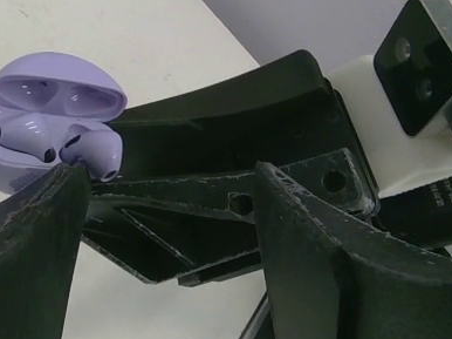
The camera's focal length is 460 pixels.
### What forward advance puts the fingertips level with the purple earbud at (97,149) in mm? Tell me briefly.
It's 10 mm.

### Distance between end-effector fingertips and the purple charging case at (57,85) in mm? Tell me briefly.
46 mm away.

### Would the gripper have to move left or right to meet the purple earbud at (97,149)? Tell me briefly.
Left, as far as I can tell.

